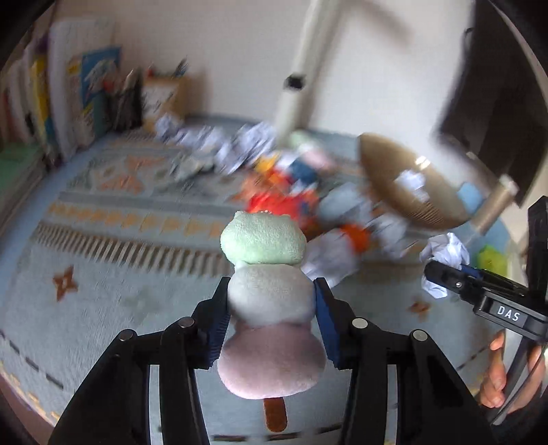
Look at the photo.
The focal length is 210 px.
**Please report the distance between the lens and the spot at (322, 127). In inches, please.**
18.2 inches

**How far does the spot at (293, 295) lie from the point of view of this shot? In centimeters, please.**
9.7 centimeters

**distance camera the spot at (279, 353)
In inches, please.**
3.0 inches

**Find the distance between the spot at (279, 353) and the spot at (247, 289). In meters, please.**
0.034 meters

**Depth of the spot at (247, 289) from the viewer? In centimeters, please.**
9.6 centimeters

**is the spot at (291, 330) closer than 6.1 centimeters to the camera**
no

